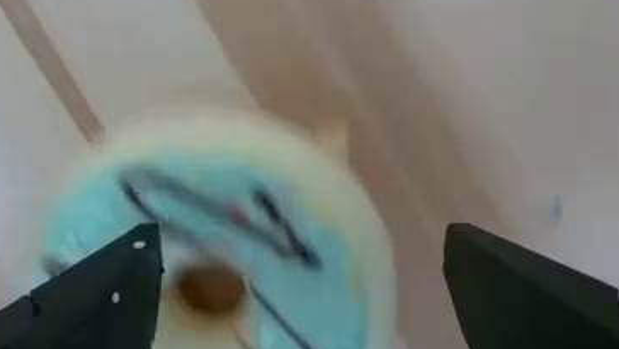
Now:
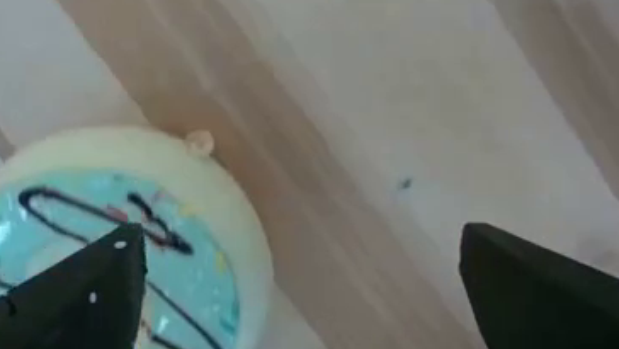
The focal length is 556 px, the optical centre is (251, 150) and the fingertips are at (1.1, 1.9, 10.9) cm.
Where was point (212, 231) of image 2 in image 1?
[350, 246]
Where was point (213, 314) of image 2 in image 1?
[334, 342]
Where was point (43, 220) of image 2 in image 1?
[146, 209]
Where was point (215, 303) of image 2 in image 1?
[338, 330]
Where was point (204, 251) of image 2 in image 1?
[337, 268]
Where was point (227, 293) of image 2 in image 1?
[353, 320]
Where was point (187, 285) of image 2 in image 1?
[309, 305]
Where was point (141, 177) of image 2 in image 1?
[273, 171]
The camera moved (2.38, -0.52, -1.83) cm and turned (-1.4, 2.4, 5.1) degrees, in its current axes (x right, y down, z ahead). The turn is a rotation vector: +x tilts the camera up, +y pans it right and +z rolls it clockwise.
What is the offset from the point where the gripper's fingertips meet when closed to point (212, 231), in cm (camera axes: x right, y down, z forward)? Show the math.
In image 1: (350, 246)
Lens distortion: small
Without the rotation = (350, 246) rotated by (1.4, -2.4, -5.1) degrees = (333, 223)
Shift in x = 333 - 212 = 121 px
Pixels from centre = 333 - 251 = 82 px
Depth = (focal length × move right - pixels from centre × move ahead) / shift = (556 × 2.38 - 82 × (-1.83)) / 121 = (1323.28 - (-150.06)) / 121 = 1473.34 / 121 = 12.2 cm
Right of the camera = (x - centre x) × depth / focal length = (212 - 251) × 12.2 / 556 = -0.9 cm
Down from the camera = (y - centre y) × depth / focal length = (231 - 150) × 12.2 / 556 = 1.8 cm
Offset = (right, down, depth) - fingertips = (-0.9, 1.8, 12.2) - (1.1, 1.9, 10.9) = (-2.0, -0.1, 1.3) cm
Between the fingers? maybe
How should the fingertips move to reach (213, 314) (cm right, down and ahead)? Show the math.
In image 1: (334, 342)
Lens distortion: small
Without the rotation = (334, 342) rotated by (1.4, -2.4, -5.1) degrees = (326, 319)
Shift in x = 326 - 213 = 113 px
Pixels from centre = 326 - 251 = 75 px
Depth = (focal length × move right - pixels from centre × move ahead) / shift = (556 × 2.38 - 75 × (-1.83)) / 113 = (1323.28 - (-137.25)) / 113 = 1460.53 / 113 = 12.9 cm
Right of the camera = (x - centre x) × depth / focal length = (213 - 251) × 12.9 / 556 = -0.9 cm
Down from the camera = (y - centre y) × depth / focal length = (314 - 150) × 12.9 / 556 = 3.8 cm
Offset = (right, down, depth) - fingertips = (-0.9, 3.8, 12.9) - (1.1, 1.9, 10.9) = (-2.0, 1.9, 2.0) cm
Between the fingers? no
